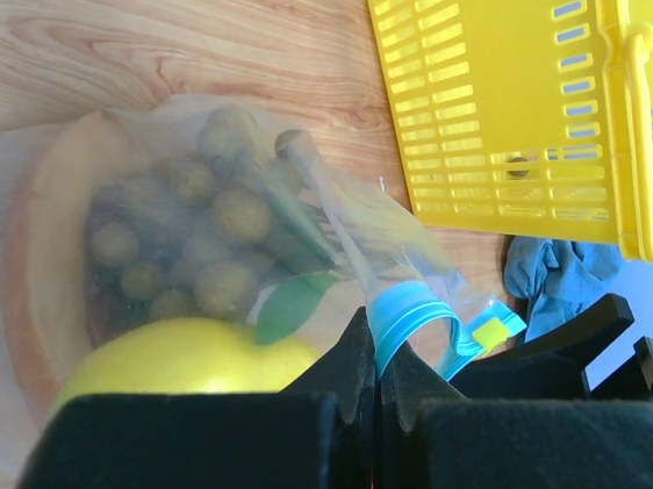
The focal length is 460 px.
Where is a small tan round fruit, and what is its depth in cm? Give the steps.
Location: (114, 244)
Edges: (93, 255), (134, 235)
Span in the image = sqrt((134 - 93)**2 + (255 - 235)**2) = 46 px
Real span ~ 2.6 cm
Depth = focal length * real span / span in the image = 460 * 2.6 / 46 = 26.0 cm
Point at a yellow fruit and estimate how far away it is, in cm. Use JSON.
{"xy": [179, 356], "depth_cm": 18.2}
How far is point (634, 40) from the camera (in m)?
0.268
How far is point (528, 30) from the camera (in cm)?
32.4
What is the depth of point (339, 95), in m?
0.418
